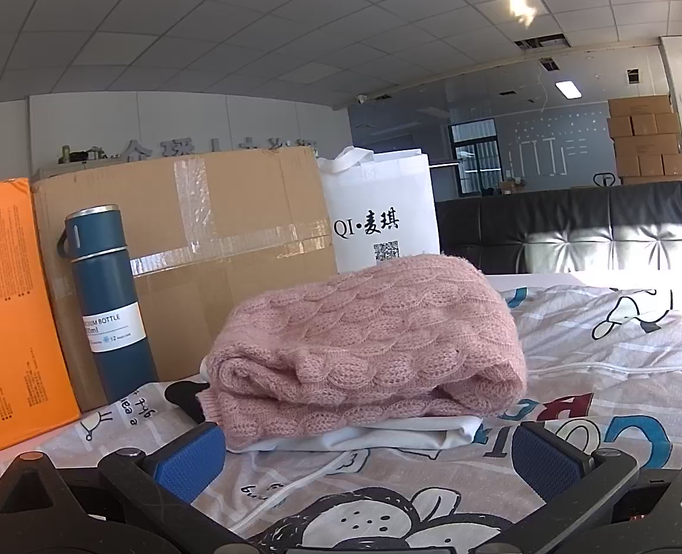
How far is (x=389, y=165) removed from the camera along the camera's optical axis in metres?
0.741

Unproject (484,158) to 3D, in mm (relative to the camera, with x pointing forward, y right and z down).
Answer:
(5696, 1919, -1640)

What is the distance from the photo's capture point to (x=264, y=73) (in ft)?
14.310

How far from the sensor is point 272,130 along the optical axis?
205.17 inches

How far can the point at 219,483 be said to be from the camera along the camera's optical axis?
0.839 feet

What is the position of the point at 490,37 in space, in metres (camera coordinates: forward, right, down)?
(3.915, 1.470, -2.492)

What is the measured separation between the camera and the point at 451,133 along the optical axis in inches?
228.37

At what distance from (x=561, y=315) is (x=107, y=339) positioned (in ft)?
1.491

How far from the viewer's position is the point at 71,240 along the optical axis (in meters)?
0.392

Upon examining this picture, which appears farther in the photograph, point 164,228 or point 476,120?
point 476,120

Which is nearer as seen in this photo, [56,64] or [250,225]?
[250,225]

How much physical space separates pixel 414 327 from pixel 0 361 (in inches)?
17.05

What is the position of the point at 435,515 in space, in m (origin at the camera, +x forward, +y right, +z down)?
(0.196, 0.047, 0.118)

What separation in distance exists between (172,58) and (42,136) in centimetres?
135.7

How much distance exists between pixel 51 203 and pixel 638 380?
591mm

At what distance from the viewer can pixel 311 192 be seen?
65.7 centimetres

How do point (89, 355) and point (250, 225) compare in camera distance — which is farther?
point (250, 225)

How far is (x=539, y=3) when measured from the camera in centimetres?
307.8

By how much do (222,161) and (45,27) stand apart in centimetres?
293.3

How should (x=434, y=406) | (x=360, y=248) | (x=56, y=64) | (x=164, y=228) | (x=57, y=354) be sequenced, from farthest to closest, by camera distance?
(x=56, y=64) → (x=360, y=248) → (x=164, y=228) → (x=57, y=354) → (x=434, y=406)

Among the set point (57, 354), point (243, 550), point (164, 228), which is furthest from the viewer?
point (164, 228)

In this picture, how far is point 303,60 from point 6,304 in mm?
4416

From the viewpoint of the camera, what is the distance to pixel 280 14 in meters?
3.087
